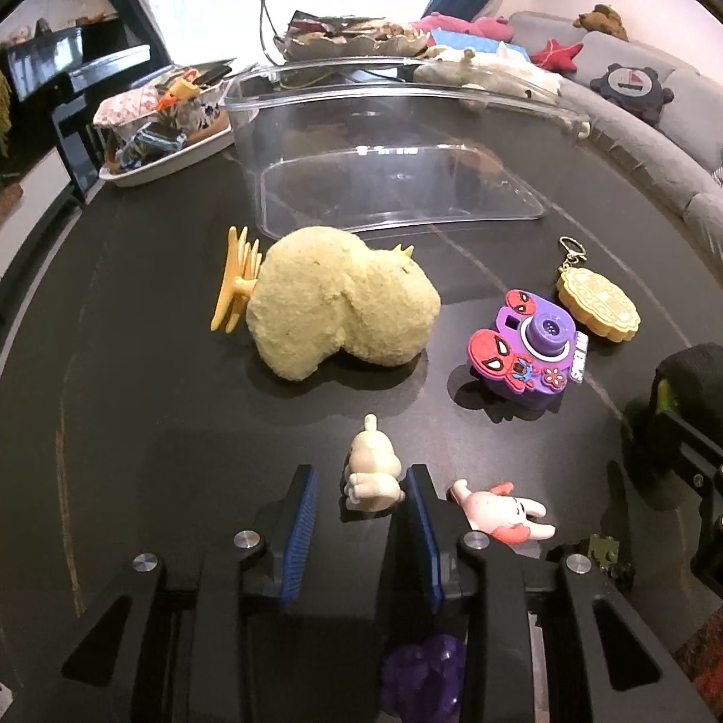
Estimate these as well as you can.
If x-coordinates increased from the right edge toward the left edge, would the pink figurine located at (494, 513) have a lower x-coordinate than the white plush animal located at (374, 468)? Yes.
If a cursor that belongs on the white plush animal sat on the pink figurine instead, which way would it be off, left or right? Right.
If the image is revealed gradually from the bottom up, which of the purple lumpy toy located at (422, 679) or the pink figurine appears last? The pink figurine.
